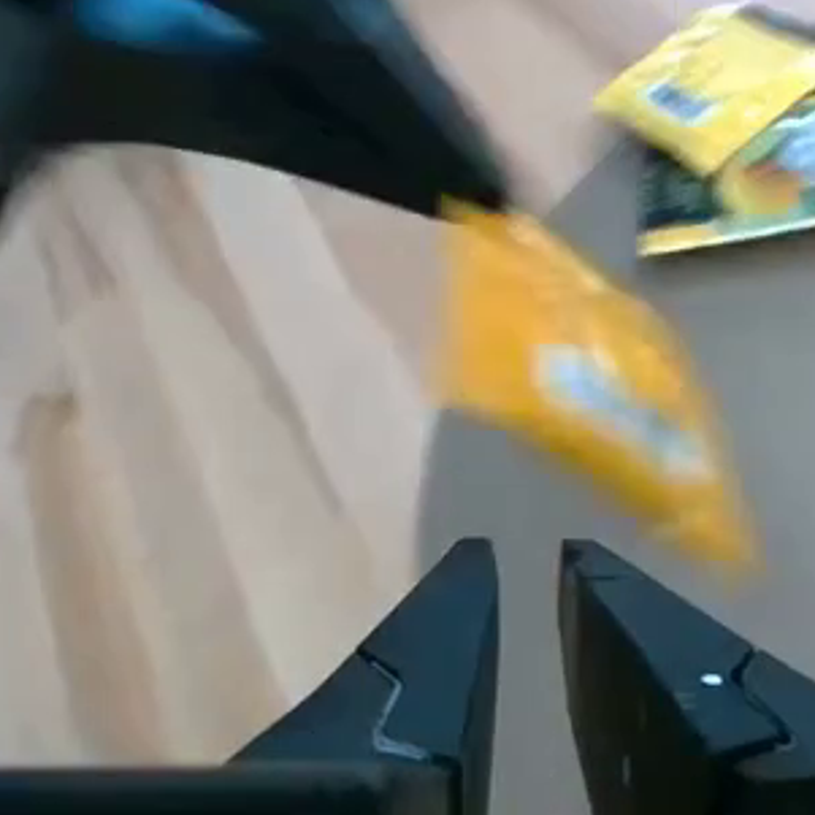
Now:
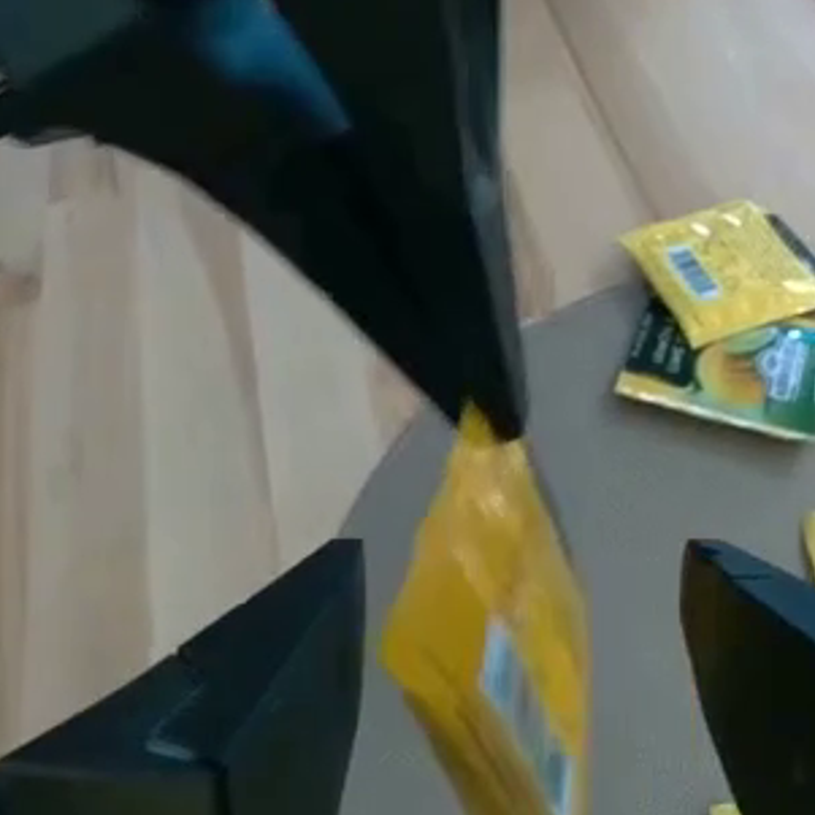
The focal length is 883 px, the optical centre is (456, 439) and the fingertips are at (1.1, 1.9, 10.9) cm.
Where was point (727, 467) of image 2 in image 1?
[791, 279]
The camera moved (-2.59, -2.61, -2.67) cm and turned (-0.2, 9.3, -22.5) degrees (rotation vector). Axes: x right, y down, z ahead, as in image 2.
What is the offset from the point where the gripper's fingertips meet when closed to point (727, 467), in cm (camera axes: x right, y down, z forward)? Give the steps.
Match in image 1: (791, 279)
Lens distortion: small
Corrected for the turn = (791, 279) rotated by (0.2, -9.3, 22.5) degrees = (672, 391)
Disparity in y = 391 - 467 = -76 px
Pixels from centre = 391 - 439 = -48 px
Depth = (focal length * move down - pixels from centre * move ahead) / disparity = (883 * (-2.61) - (-48) * (-2.67)) / (-76) = (-2304.63 - 128.16) / (-76) = -2432.79 / (-76) = 32.0 cm
Right of the camera = (x - centre x) * depth / focal length = (727 - 456) * 32.0 / 883 = 9.8 cm
Down from the camera = (y - centre y) * depth / focal length = (467 - 439) * 32.0 / 883 = 1.0 cm
Offset = (right, down, depth) - fingertips = (9.8, 1.0, 32.0) - (1.1, 1.9, 10.9) = (8.7, -0.9, 21.1) cm
Would the fingertips close on that exact spot? no
